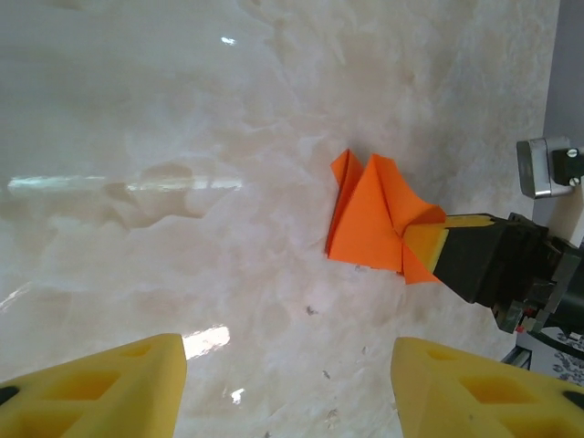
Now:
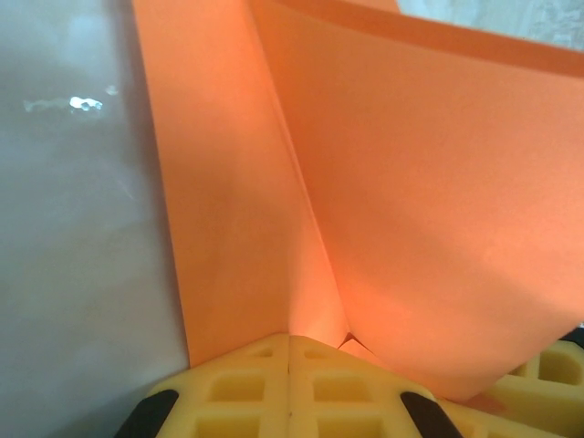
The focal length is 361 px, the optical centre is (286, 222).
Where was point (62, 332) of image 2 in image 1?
[287, 209]
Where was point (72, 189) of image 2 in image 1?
[294, 173]
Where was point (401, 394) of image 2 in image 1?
on the gripper
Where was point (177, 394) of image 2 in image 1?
on the gripper
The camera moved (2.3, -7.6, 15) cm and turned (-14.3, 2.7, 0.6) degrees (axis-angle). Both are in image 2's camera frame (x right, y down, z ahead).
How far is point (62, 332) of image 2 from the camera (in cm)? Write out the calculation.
In image 1: (287, 209)
Lens distortion: small
Without the rotation = (287, 209) rotated by (14.3, -2.7, -0.6) degrees = (269, 116)
Shift in y = 116 - 332 = -216 px
Pixels from centre = 116 - 222 = -106 px
Depth = (focal length * move down - pixels from centre * move ahead) / shift = (361 * (-7.6) - (-106) * 15) / (-216) = (-2743.6 - (-1590)) / (-216) = -1153.6 / (-216) = 5.3 cm
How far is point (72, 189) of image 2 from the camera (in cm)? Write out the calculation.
In image 1: (294, 173)
Lens distortion: small
Without the rotation = (294, 173) rotated by (14.3, -2.7, -0.6) degrees = (276, 76)
Shift in x = 276 - 72 = 204 px
Pixels from centre = 276 - 286 = -10 px
Depth = (focal length * move right - pixels from centre * move ahead) / shift = (361 * 2.3 - (-10) * 15) / 204 = (830.3 - (-150)) / 204 = 980.3 / 204 = 4.8 cm
